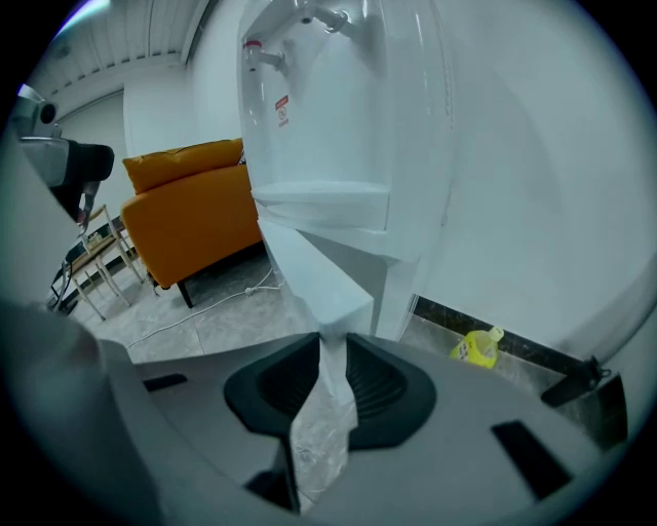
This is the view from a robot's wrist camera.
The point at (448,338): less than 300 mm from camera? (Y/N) N
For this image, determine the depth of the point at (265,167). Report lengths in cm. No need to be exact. 23 cm
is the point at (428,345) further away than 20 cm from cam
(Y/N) Y
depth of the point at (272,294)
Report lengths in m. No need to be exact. 0.64 m
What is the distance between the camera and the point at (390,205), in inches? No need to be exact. 4 in
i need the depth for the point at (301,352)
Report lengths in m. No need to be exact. 0.08 m
